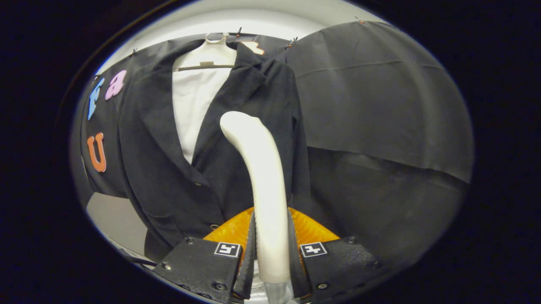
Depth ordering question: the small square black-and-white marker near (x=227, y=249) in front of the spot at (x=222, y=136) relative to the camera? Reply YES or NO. YES
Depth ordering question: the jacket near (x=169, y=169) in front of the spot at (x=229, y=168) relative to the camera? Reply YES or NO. YES
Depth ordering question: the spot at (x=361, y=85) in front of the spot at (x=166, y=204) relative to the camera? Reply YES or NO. NO
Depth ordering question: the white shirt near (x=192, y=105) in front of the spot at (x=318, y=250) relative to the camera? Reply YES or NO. NO
